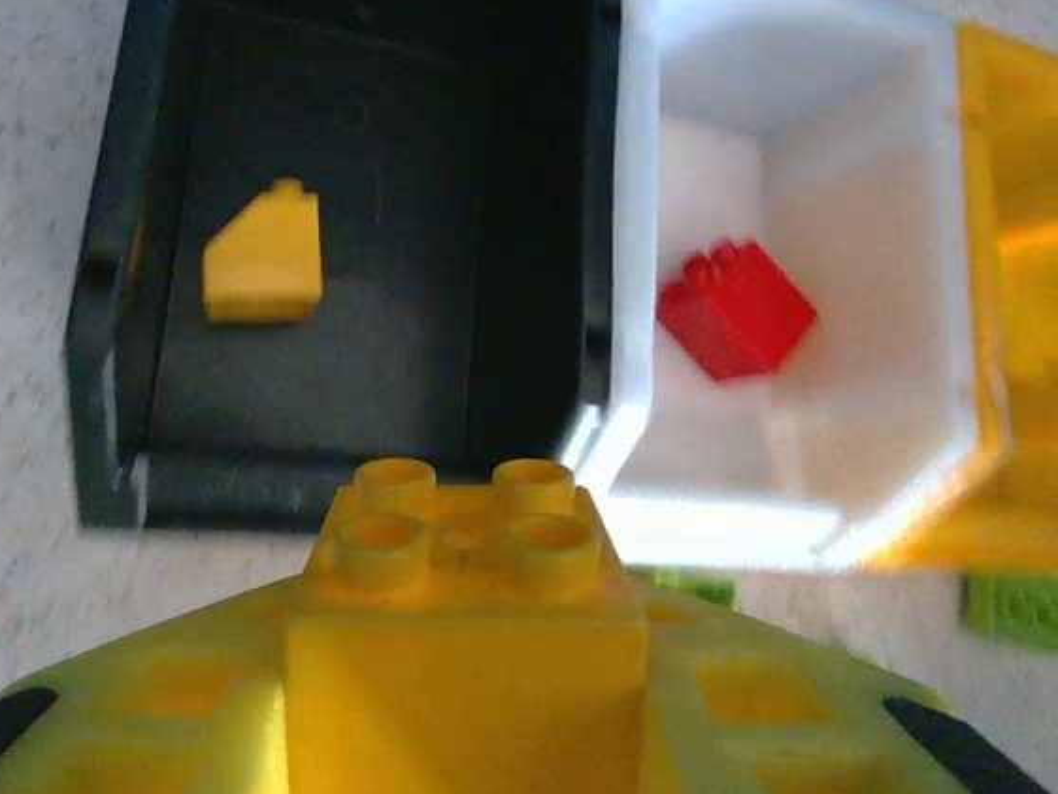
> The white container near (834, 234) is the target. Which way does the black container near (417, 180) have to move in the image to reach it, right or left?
right
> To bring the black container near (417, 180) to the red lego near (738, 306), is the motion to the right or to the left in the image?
right
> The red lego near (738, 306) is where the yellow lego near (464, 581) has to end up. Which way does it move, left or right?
right
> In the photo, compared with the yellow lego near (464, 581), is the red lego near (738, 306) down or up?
up
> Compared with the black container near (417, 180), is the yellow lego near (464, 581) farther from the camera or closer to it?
closer
